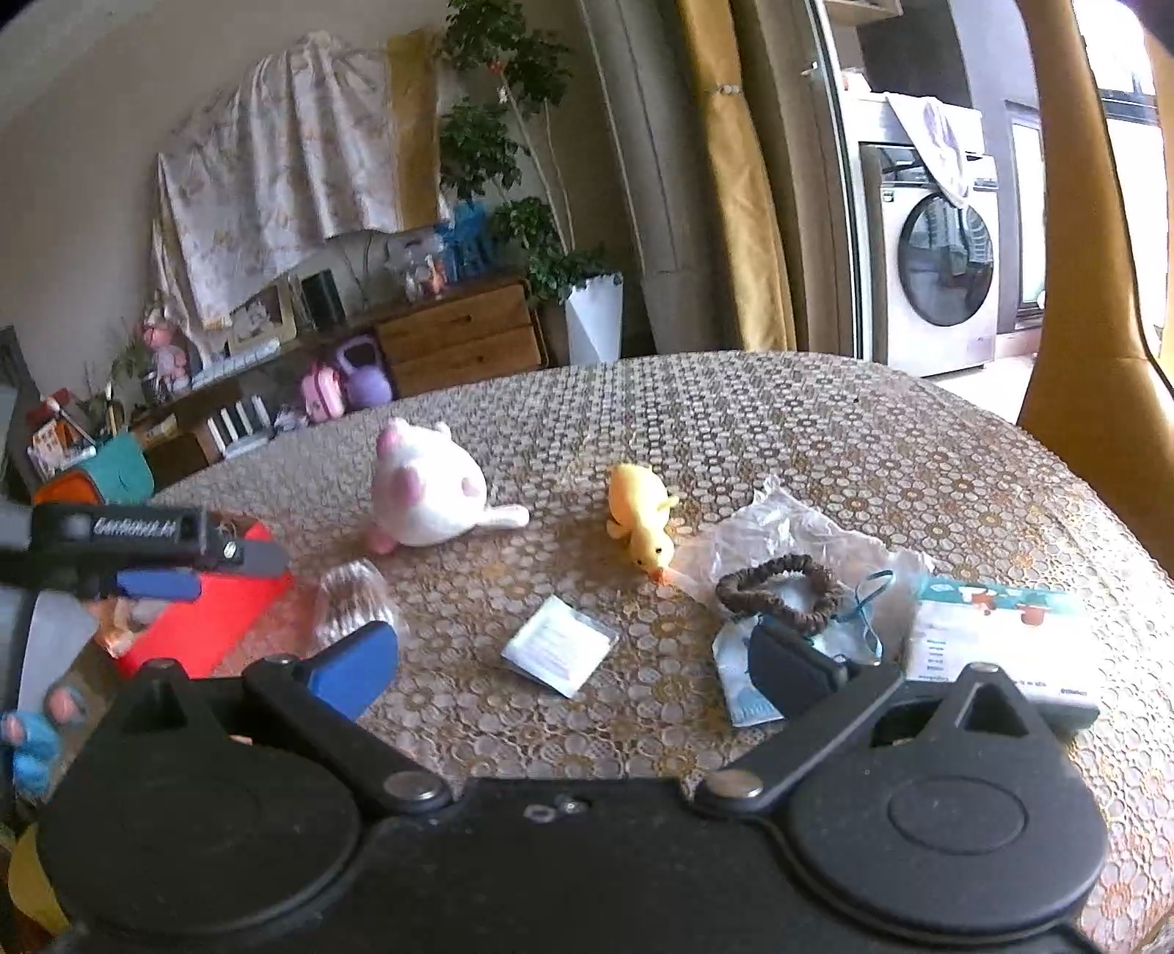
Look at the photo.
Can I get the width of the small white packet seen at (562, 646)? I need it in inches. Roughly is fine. My estimate is 2 in.
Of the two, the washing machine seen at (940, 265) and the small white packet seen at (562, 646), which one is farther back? The washing machine lies farther out.
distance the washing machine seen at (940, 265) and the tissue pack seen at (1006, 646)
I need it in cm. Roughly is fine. Somewhere around 177 cm.
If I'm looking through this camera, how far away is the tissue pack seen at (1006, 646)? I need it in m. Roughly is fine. It's roughly 0.20 m from the lens.
